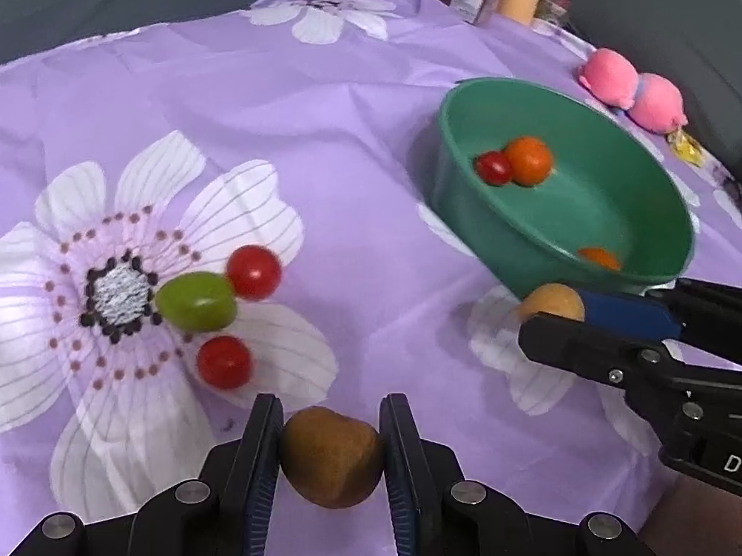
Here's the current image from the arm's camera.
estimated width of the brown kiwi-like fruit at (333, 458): 1.0 in
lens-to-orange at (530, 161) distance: 13.4 in
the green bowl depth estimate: 13.5 in
